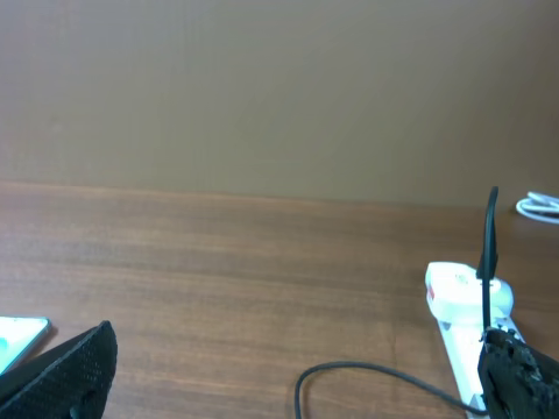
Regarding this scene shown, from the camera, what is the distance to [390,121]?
22.46 inches

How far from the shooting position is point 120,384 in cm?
30.7

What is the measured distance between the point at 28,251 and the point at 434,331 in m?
0.49

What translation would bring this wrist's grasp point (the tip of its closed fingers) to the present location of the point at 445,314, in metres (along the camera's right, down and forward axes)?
(0.144, 0.059, 0.234)

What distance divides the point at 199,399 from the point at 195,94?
446 mm

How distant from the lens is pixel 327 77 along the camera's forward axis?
554mm

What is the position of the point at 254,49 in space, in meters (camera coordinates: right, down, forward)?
(-0.036, -0.233, 0.551)

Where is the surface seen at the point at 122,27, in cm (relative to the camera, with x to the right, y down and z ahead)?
(-22.8, -26.7, 56.1)

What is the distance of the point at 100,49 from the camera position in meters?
0.58

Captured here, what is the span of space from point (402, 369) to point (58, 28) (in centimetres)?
64.7

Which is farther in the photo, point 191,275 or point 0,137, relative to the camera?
point 0,137

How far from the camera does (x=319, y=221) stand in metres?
0.57

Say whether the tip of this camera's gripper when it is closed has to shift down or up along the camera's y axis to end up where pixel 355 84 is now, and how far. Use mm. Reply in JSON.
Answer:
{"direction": "up", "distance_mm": 220}

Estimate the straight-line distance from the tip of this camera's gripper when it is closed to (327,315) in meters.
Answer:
0.30

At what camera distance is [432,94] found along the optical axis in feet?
1.79

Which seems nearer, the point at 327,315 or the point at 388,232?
the point at 327,315

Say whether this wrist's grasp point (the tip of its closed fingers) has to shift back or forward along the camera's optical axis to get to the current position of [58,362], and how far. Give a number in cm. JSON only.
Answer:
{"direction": "back", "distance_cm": 2.0}

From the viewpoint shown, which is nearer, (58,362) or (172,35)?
(58,362)

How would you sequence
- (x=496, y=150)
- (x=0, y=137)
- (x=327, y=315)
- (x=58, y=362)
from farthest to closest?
(x=0, y=137) > (x=496, y=150) > (x=327, y=315) > (x=58, y=362)

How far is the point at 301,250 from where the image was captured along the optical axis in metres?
0.49

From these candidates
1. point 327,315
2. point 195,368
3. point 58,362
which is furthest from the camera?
point 327,315

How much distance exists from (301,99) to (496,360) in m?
0.53

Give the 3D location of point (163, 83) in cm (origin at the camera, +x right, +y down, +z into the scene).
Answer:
(-17.7, -19.5, 58.9)

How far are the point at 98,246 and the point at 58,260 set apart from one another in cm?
4.7

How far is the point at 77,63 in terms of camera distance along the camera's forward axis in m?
0.59

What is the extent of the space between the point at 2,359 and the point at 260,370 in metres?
0.21

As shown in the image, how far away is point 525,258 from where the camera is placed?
47.2cm
